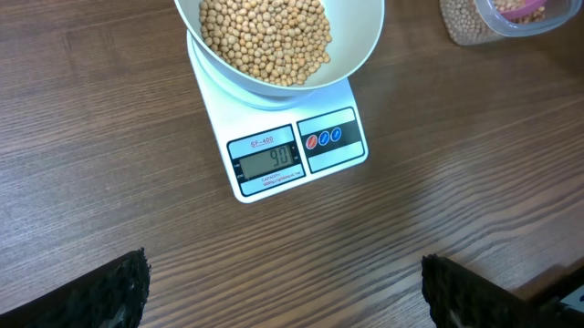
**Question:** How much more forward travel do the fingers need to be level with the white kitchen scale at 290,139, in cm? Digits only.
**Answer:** 20.6

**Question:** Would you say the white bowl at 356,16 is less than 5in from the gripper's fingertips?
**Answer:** no

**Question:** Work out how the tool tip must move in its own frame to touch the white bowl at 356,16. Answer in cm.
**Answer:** right: 5.8, up: 7.5, forward: 22.8

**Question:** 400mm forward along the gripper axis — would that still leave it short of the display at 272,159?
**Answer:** no

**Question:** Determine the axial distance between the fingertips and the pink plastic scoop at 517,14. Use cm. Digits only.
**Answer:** 33.5

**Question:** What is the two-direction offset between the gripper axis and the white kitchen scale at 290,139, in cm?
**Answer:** left: 0.2, down: 3.6

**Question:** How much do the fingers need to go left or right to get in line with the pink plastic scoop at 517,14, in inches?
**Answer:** right: 10.9

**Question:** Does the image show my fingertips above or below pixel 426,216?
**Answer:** below

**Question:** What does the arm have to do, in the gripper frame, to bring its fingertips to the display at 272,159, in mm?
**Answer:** left: 20, down: 52, forward: 193

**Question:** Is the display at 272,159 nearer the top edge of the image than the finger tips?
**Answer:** yes

